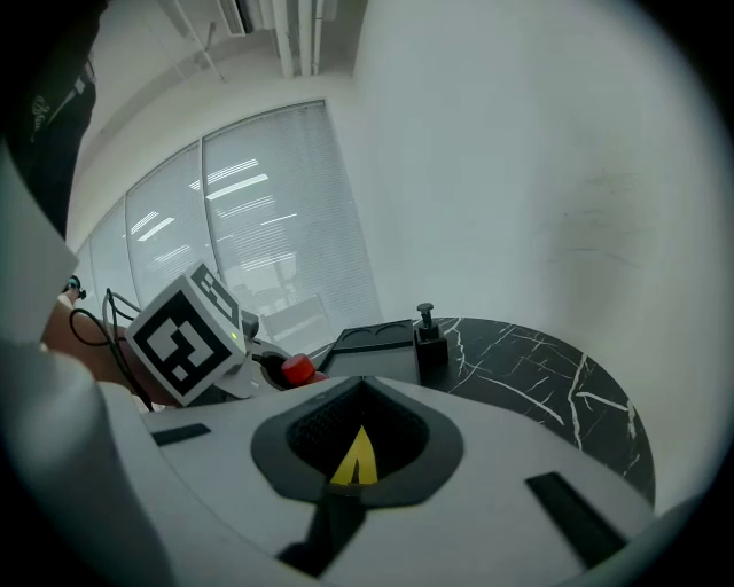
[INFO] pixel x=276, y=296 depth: 116.5 cm
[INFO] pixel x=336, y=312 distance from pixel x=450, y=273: 82.5 cm
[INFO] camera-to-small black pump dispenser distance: 36.7 cm
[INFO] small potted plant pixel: not visible
